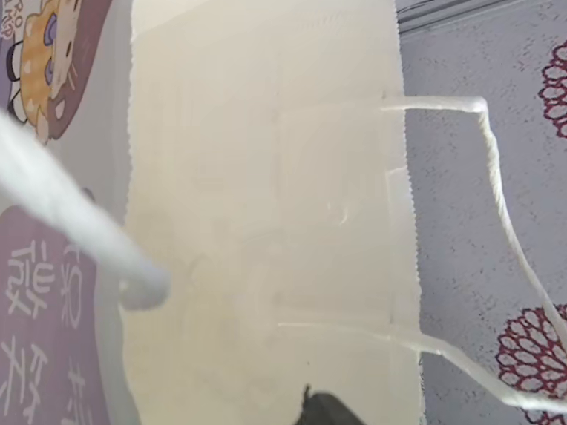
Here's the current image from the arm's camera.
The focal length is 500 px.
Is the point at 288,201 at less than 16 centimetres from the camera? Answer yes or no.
No
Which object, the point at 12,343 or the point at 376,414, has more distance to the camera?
point at 376,414
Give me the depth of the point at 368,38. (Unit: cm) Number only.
20.5
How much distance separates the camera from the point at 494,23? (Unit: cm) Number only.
95.2
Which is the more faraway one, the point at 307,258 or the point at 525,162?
point at 525,162
